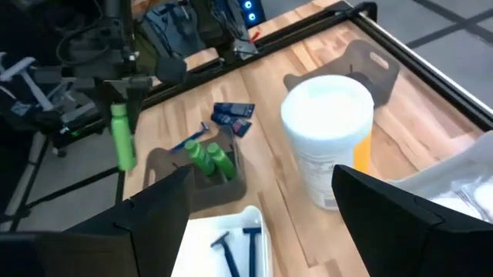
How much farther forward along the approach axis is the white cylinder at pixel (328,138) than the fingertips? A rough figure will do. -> 0.16 metres along the approach axis.
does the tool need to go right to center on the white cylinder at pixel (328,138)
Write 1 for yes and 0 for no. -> 1
